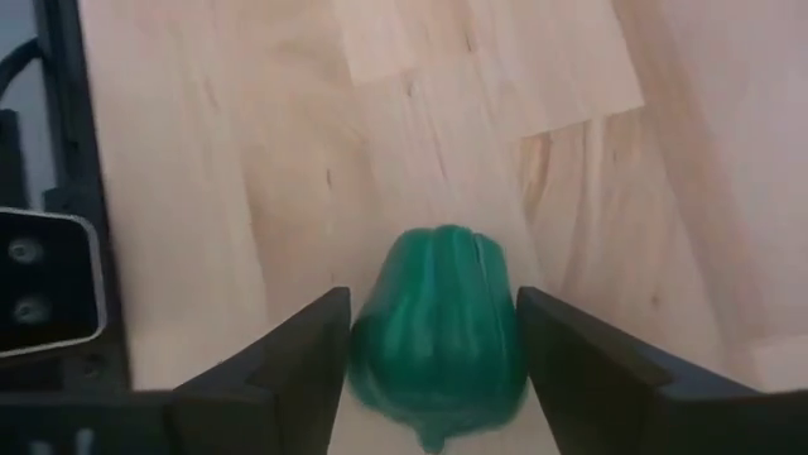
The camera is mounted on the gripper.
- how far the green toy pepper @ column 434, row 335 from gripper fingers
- 14 millimetres.
